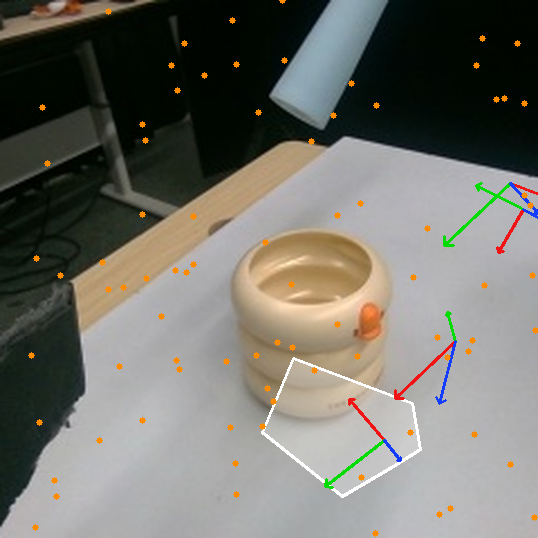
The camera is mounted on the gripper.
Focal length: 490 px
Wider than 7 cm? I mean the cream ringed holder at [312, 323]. yes
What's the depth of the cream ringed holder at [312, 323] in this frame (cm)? 27.8 cm
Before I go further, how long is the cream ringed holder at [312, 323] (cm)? 12.7 cm
